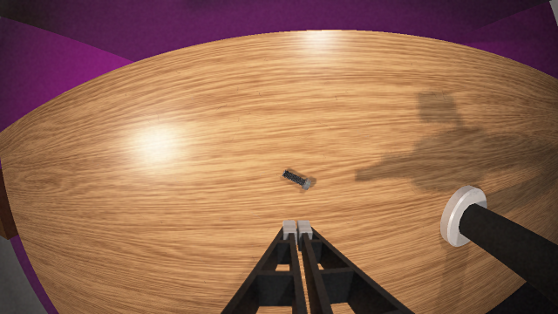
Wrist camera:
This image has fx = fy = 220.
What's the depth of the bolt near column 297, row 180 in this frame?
about 221 mm
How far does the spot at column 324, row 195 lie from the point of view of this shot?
about 233 mm
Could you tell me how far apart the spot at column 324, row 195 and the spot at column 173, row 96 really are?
about 200 mm
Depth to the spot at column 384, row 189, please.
about 232 mm
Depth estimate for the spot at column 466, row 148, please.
about 224 mm
